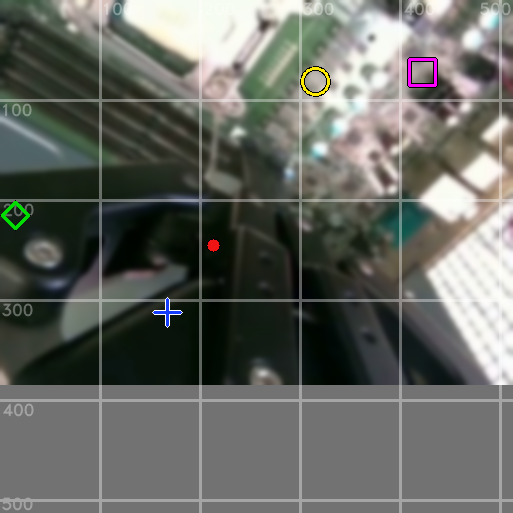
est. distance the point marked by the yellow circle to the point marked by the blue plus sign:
0.15 metres
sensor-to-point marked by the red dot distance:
0.11 metres
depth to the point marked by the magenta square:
0.21 metres
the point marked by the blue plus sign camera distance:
0.07 metres
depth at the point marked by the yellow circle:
0.20 metres
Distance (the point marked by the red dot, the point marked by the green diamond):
0.05 metres
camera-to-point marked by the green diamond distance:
0.07 metres
